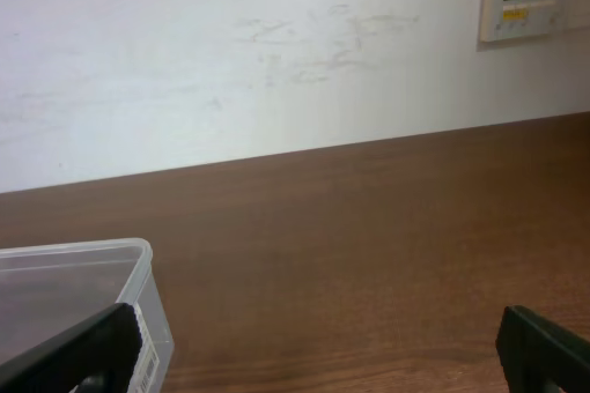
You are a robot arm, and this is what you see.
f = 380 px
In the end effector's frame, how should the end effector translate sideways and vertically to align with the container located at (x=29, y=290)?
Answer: 21.6 cm left, then 11.8 cm down
